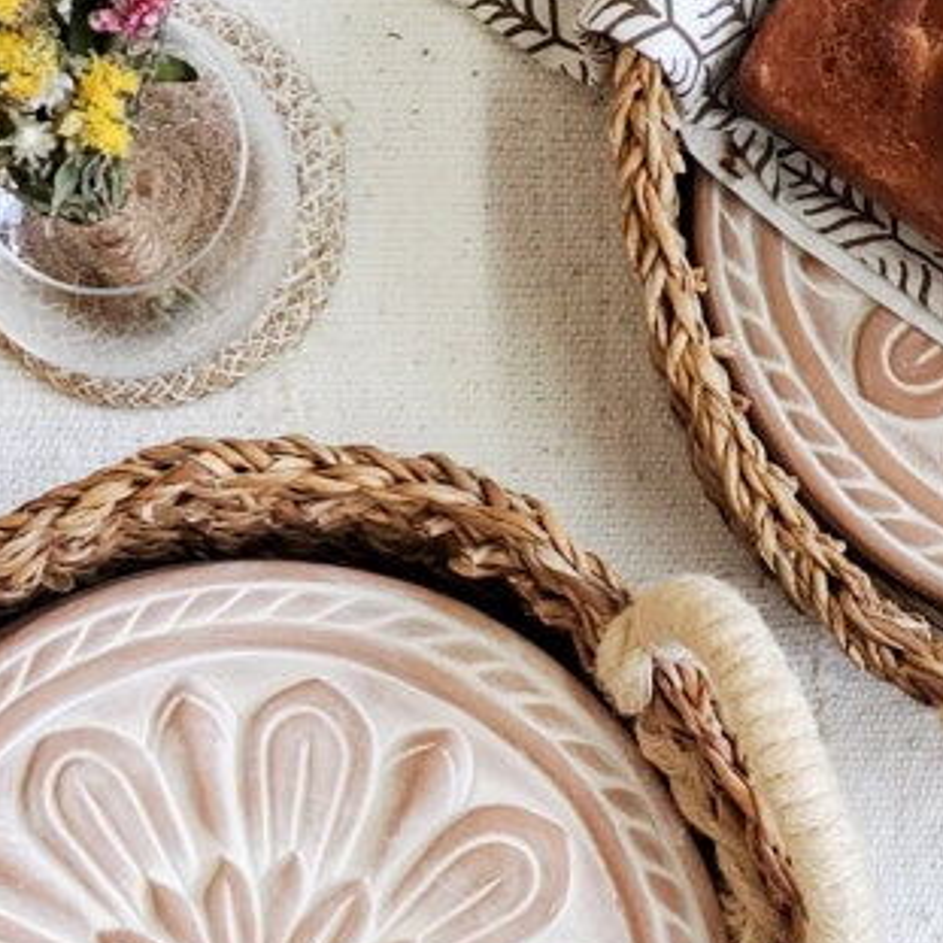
### Along the viewing direction, how far away is the glass jar vase located at (150, 241)?
73.3 centimeters

### distance camera the round woven seagrass basket located at (125, 541)
72.0 centimeters

### At what distance from the camera does point (441, 671) appear?
72.3 centimeters

### Taking depth into account, what's the distance between the glass jar vase located at (150, 241) and the round woven seagrass basket located at (125, 541)?
7.1 centimeters

